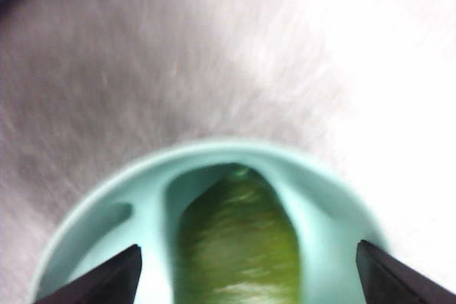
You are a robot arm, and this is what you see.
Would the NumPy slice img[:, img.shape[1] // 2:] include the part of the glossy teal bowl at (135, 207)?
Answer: no
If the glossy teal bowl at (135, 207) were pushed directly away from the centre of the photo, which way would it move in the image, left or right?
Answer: left
